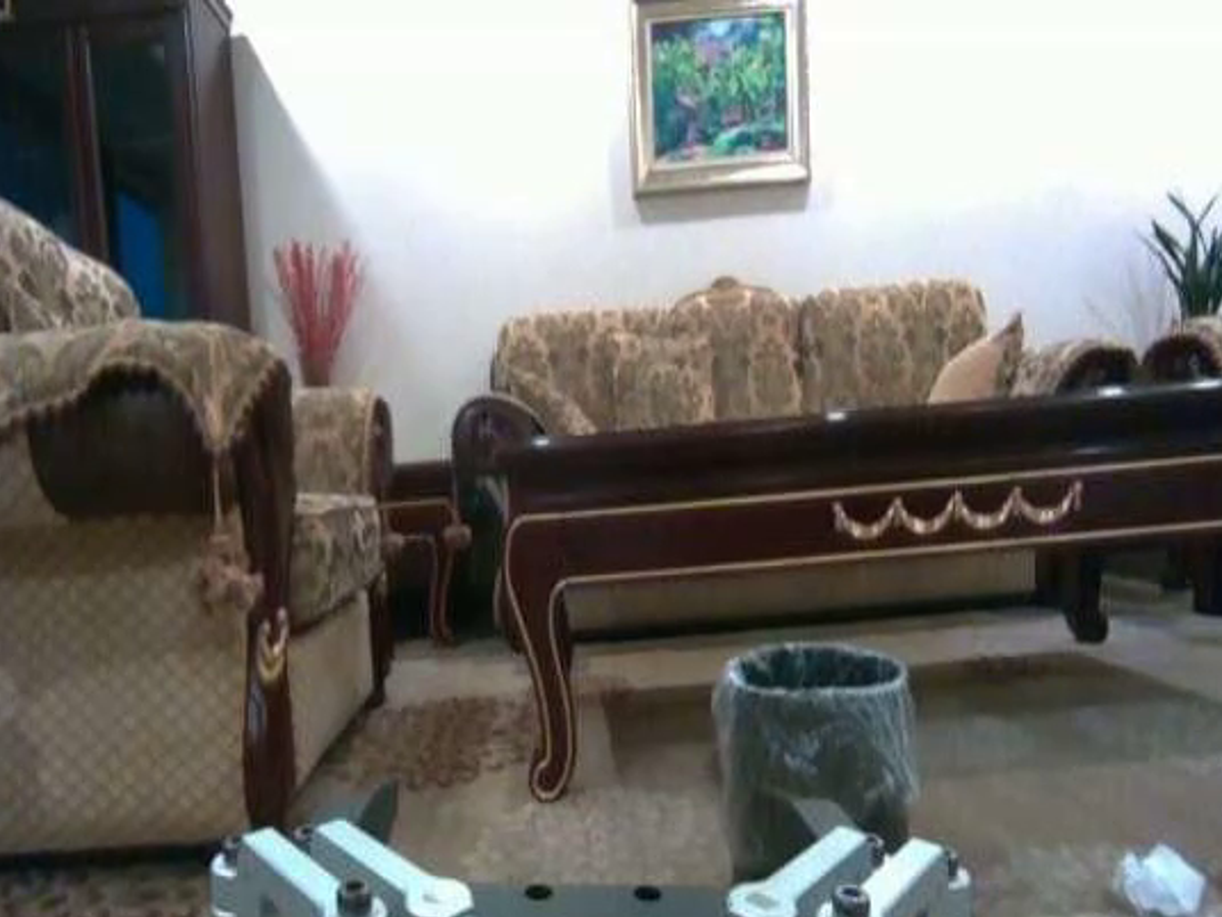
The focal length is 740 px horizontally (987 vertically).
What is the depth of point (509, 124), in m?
3.272
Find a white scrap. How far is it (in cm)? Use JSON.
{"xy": [1161, 879], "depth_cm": 88.8}
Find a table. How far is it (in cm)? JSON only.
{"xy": [897, 491], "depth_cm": 132.6}
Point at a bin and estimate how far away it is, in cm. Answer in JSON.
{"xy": [817, 728], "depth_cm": 82.2}
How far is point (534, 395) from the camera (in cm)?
259.4
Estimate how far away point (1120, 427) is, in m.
1.297
